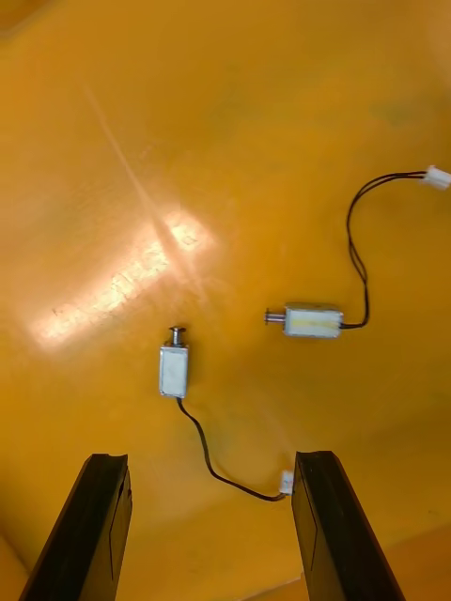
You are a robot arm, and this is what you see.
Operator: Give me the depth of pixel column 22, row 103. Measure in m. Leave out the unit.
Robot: 0.144
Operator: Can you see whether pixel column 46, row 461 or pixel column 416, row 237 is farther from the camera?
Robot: pixel column 46, row 461
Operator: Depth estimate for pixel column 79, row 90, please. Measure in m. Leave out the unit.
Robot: 0.141
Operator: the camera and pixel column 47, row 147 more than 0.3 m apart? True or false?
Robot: False.
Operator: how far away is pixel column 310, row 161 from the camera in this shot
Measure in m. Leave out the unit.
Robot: 0.139
